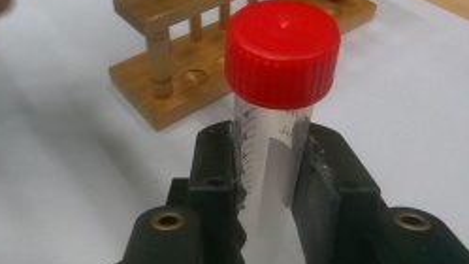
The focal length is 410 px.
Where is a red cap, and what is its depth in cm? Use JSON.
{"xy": [283, 33], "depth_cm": 5.9}
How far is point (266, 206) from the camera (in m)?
0.09
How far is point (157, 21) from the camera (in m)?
0.23
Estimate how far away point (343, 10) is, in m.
0.37
